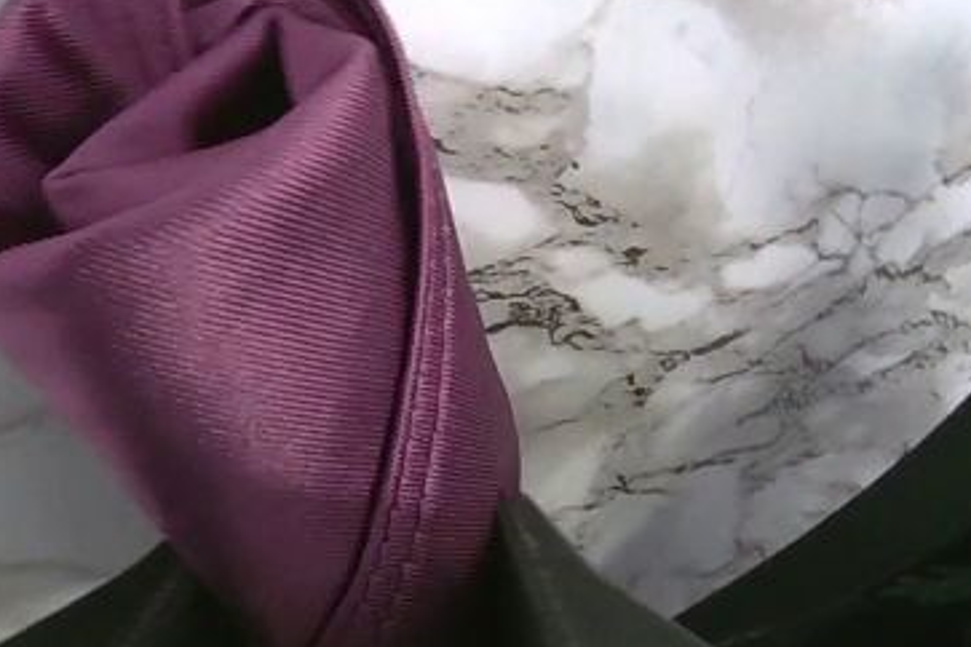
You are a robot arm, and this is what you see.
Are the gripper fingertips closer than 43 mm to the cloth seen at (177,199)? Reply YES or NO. NO.
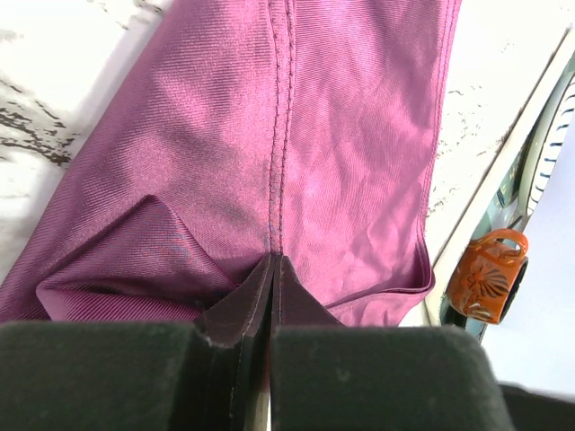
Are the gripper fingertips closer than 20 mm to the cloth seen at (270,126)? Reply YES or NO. NO.
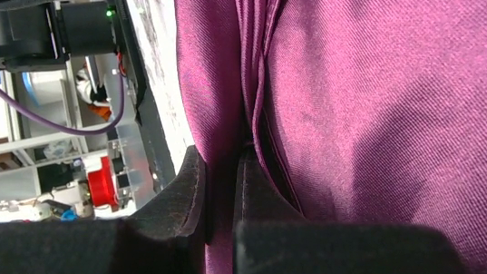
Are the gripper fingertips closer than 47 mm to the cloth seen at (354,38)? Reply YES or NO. NO.
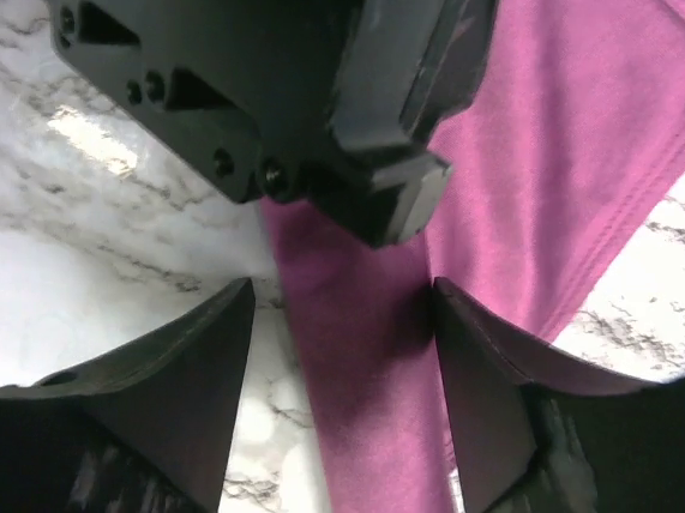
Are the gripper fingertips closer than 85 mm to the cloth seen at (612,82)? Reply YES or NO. NO.
